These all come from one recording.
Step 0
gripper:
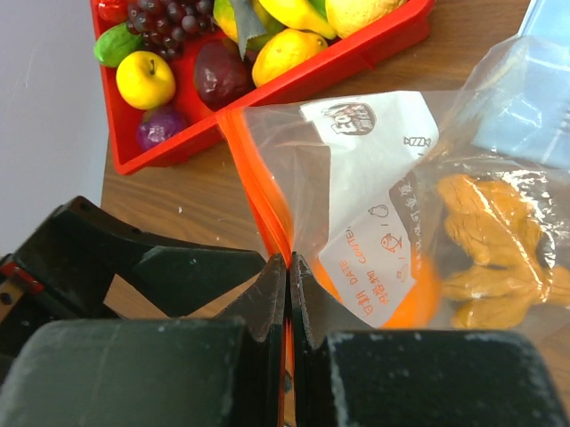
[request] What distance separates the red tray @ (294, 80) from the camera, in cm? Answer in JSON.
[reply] {"value_cm": 32.6}
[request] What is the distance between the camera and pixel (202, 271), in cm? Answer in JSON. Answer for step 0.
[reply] {"value_cm": 22.0}
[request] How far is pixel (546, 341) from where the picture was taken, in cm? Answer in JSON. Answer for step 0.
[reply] {"value_cm": 28.7}
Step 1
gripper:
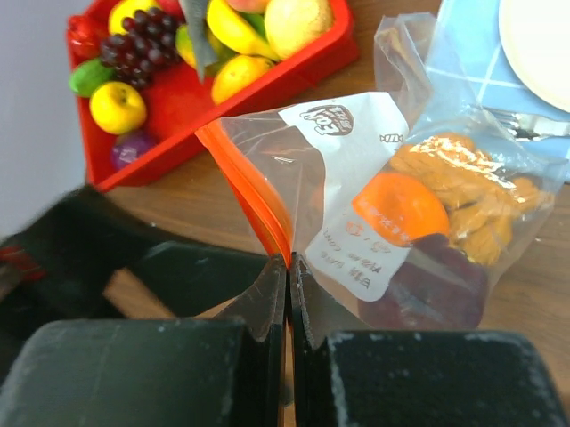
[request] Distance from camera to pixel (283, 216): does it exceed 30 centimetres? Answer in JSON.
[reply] {"value": false}
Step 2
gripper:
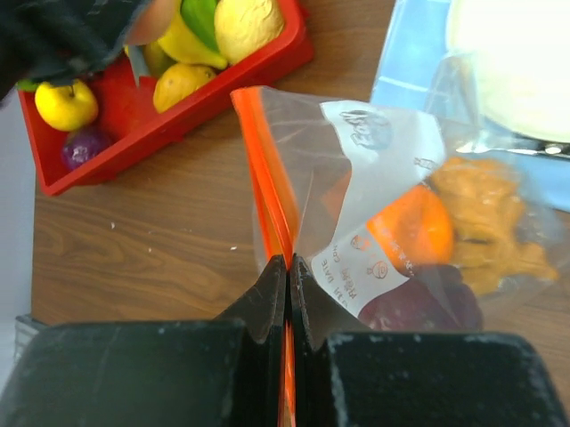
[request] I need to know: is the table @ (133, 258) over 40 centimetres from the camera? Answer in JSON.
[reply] {"value": true}
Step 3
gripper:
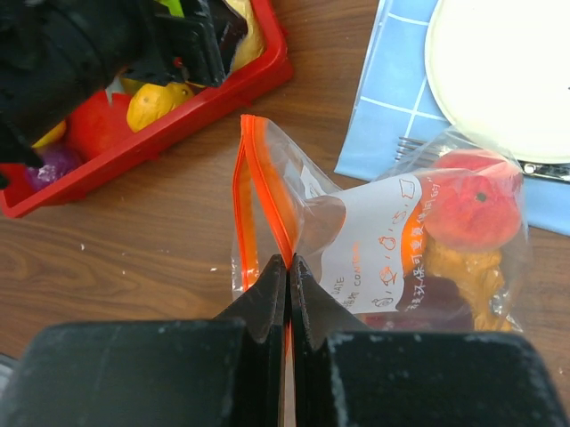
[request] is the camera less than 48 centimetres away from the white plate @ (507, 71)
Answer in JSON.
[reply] {"value": true}
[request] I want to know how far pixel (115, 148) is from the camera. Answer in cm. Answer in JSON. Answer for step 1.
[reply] {"value_cm": 51.2}
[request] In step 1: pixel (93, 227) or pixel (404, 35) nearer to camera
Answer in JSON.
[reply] {"value": "pixel (93, 227)"}
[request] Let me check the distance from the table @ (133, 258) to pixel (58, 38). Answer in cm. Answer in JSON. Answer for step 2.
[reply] {"value_cm": 37.0}
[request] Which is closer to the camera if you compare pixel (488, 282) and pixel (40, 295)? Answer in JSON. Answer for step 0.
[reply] {"value": "pixel (40, 295)"}
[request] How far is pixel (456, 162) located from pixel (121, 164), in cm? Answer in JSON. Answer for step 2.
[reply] {"value_cm": 42.7}
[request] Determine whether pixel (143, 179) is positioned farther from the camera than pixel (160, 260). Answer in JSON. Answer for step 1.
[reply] {"value": true}
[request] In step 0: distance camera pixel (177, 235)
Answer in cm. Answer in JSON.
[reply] {"value_cm": 53.6}
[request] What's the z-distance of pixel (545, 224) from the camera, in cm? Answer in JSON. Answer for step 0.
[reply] {"value_cm": 24.8}
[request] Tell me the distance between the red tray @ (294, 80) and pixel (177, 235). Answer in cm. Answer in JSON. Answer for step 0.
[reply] {"value_cm": 31.6}
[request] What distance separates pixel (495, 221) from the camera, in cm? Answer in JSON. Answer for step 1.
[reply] {"value_cm": 27.7}
